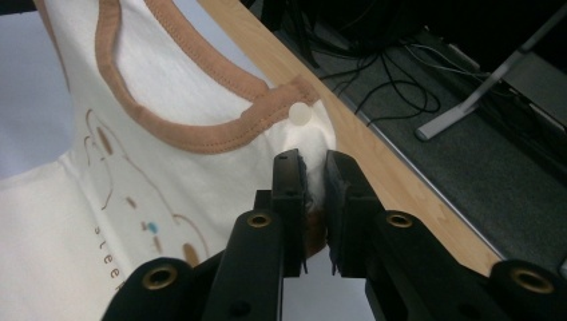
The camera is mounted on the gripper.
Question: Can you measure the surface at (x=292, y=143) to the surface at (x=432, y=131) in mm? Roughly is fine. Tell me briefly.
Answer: They're about 1416 mm apart.

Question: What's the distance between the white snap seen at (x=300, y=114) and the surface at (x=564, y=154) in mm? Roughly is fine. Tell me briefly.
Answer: Just about 2002 mm.

